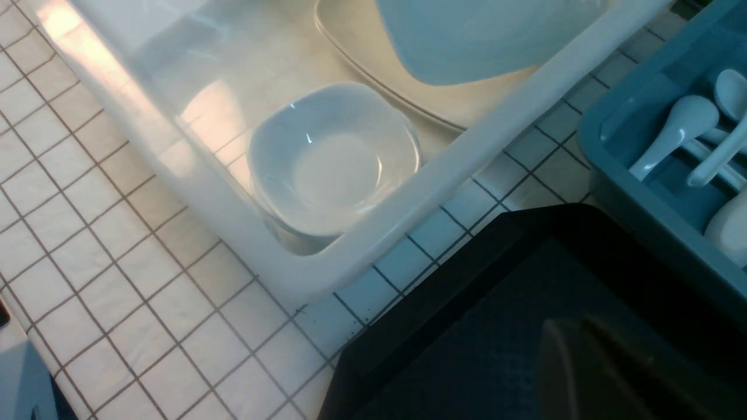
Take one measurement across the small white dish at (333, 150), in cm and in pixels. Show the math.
Physical span ≈ 12.9 cm
Edge pixels: (266, 207), (390, 105)
Span in pixels = √((390 − 266)² + (207 − 105)²) = 161 px
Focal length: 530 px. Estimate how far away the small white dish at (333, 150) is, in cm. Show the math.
Distance from the camera = focal length × physical span ÷ span in pixels = 530 × 12.9 ÷ 161 = 42.5 cm
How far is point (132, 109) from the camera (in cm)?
34.8
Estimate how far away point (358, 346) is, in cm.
39.2
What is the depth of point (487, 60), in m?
0.48
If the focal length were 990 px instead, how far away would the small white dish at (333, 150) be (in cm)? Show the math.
Distance from the camera = focal length × physical span ÷ span in pixels = 990 × 12.9 ÷ 161 = 79.3 cm
